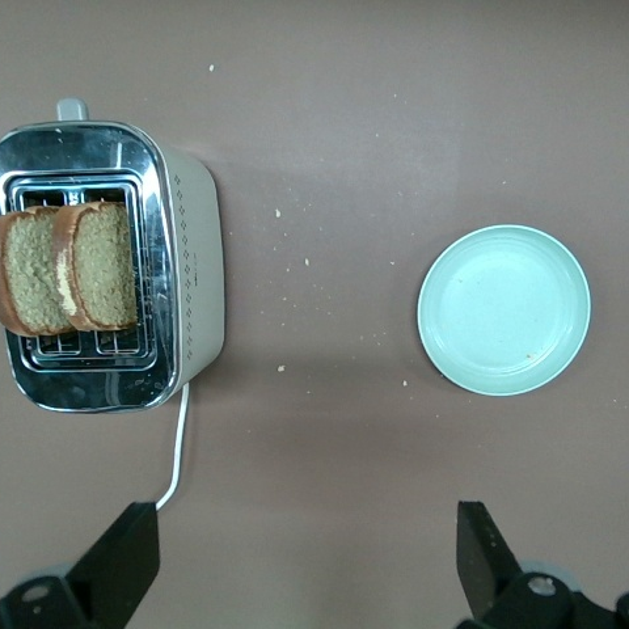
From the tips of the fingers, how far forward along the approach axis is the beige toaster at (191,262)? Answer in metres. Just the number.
0.319
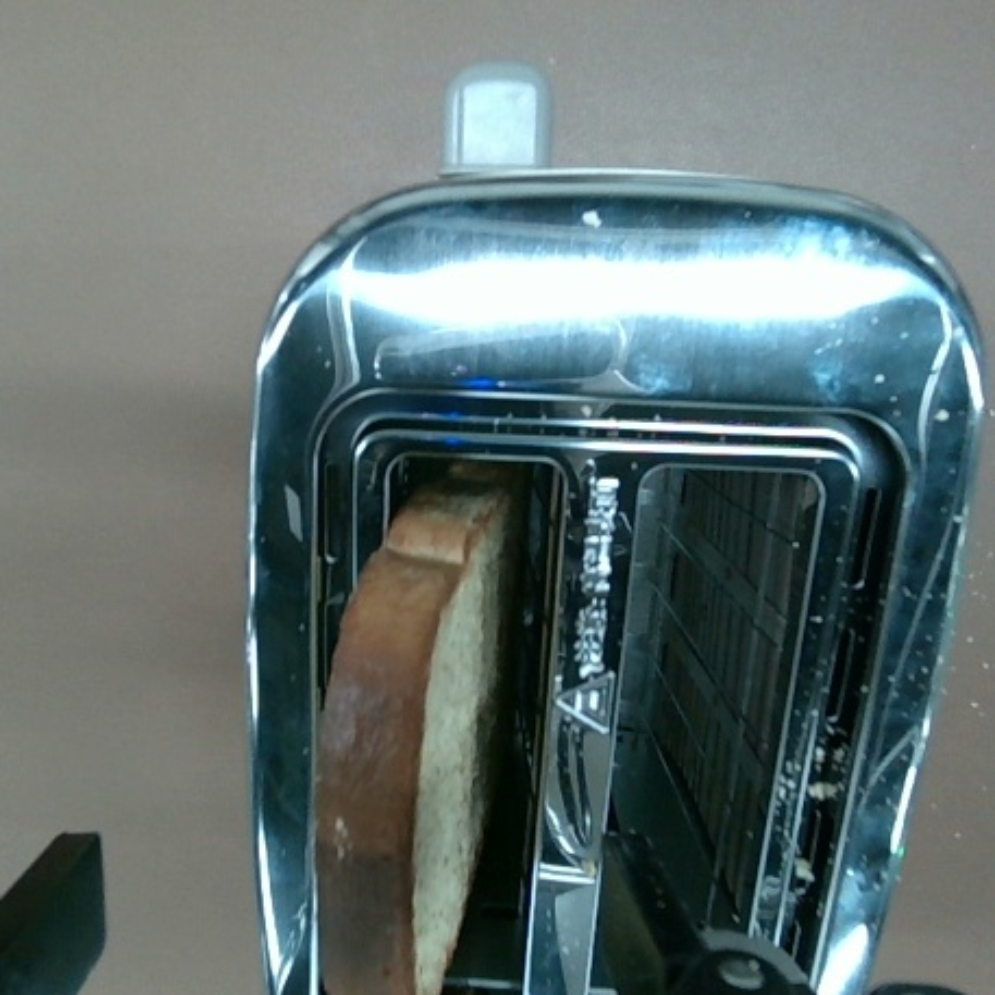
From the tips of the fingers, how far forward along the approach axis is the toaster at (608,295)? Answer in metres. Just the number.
0.007
